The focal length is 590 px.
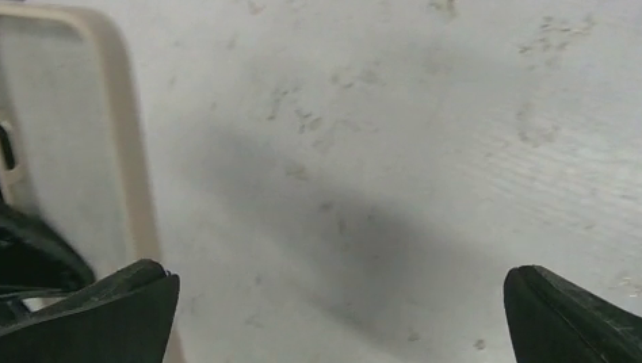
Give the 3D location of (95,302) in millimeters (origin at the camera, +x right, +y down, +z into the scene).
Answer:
(-41, 22, 109)

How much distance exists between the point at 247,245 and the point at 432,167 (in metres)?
0.140

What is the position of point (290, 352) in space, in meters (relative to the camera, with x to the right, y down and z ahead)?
(-0.018, 0.104, 0.353)

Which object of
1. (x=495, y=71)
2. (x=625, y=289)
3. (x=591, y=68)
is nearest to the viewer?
(x=625, y=289)

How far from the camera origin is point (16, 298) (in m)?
0.240

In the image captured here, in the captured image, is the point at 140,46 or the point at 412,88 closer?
the point at 412,88

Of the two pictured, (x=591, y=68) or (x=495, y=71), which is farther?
(x=495, y=71)

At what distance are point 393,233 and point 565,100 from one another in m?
0.113

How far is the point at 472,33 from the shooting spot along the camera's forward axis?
32.3cm

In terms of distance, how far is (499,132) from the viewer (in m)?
0.302

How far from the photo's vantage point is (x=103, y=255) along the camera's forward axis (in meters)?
0.221

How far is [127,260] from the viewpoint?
20.2cm

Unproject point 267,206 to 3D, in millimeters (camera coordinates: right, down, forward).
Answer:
(-34, 17, 388)

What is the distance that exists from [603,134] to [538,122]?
1.26 inches

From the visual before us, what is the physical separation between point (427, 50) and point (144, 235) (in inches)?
8.13

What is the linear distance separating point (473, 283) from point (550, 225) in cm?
4.8

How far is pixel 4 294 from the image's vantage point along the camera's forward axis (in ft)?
0.783

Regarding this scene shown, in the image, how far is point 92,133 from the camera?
0.643 feet

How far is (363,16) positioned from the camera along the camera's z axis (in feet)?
1.220

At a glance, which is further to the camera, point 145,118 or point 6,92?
point 145,118

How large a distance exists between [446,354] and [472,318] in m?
0.023

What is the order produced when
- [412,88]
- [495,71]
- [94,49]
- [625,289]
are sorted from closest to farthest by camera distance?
[94,49], [625,289], [495,71], [412,88]

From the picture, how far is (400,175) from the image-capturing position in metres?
0.332
